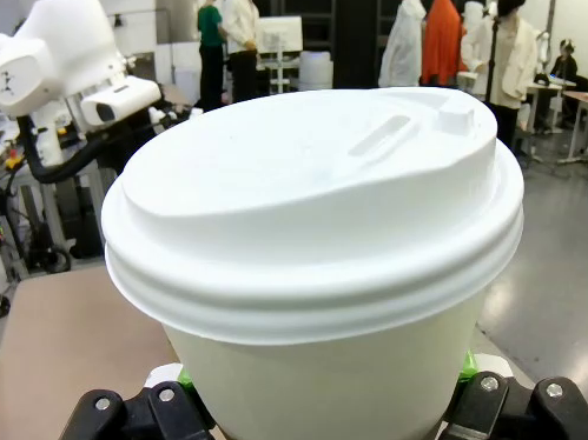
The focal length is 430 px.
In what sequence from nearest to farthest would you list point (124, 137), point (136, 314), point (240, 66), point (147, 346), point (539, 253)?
1. point (124, 137)
2. point (147, 346)
3. point (136, 314)
4. point (539, 253)
5. point (240, 66)

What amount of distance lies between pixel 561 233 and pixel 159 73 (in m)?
5.61

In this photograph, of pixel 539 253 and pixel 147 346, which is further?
pixel 539 253

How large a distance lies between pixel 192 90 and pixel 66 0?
6.13 metres

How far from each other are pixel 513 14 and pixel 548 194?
1770 millimetres

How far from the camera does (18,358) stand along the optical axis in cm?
64.8

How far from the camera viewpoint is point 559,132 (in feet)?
17.55

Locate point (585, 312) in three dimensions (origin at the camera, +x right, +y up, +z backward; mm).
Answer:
(1683, -545, -2059)

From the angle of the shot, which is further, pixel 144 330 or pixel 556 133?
pixel 556 133

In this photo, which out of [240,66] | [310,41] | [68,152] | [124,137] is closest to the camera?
[124,137]

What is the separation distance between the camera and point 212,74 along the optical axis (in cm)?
457.6

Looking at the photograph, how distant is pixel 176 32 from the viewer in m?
5.83

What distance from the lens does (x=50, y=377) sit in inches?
24.32

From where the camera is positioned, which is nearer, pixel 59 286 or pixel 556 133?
pixel 59 286

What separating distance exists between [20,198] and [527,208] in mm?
3789

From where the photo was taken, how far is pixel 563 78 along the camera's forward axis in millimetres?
5093

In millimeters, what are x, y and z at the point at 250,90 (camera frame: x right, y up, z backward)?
(-452, 1328, -4256)

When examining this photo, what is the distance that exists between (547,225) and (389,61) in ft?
6.38

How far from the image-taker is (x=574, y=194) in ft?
11.53

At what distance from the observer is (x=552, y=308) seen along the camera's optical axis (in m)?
2.14

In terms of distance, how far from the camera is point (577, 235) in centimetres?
282.9

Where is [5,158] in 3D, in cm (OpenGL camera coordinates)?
(-161.2, 33.8, -200.6)

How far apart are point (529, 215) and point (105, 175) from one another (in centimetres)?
311.3
